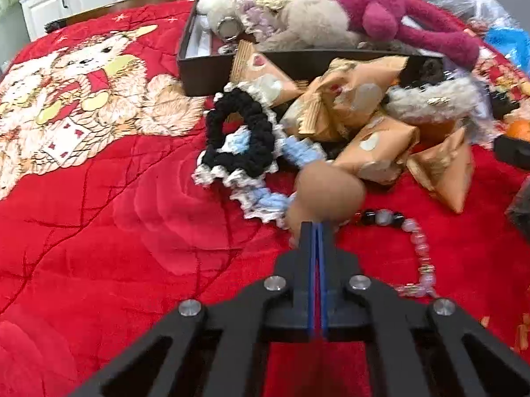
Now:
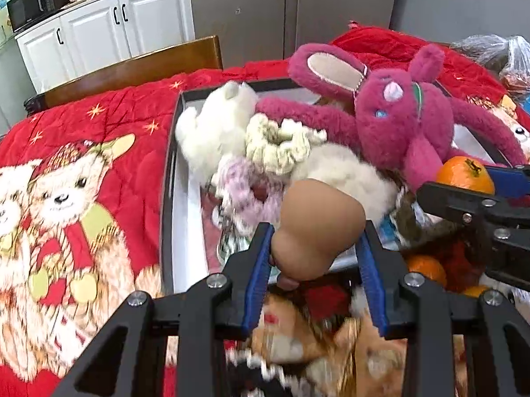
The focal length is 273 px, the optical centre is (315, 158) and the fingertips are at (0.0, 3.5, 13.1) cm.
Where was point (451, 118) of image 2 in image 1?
[400, 2]
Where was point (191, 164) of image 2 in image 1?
[209, 14]
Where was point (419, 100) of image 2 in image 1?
out of view
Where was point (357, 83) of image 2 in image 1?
out of view
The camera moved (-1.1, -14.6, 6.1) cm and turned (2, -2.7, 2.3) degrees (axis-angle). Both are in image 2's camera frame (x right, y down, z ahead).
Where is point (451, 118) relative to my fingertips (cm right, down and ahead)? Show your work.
Same point in image 1: (400, 2)
Lens distortion: too large to triangulate
Depth ≈ 21.3 cm
Right of the camera ≈ 11.7 cm
Down from the camera ≈ -3.4 cm
Offset = (right, down, depth) − fingertips = (11.7, -3.4, 21.3) − (0.0, 3.5, 13.1) = (11.7, -6.9, 8.2) cm
Between the fingers? no
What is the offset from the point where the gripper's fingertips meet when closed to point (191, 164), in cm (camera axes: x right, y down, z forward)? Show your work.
Same point in image 1: (209, 14)
Lens distortion: too large to triangulate
Depth ≈ 19.1 cm
Right of the camera ≈ -9.4 cm
Down from the camera ≈ 0.5 cm
Offset = (right, down, depth) − fingertips = (-9.4, 0.5, 19.1) − (0.0, 3.5, 13.1) = (-9.4, -3.0, 6.0) cm
Between the fingers? no
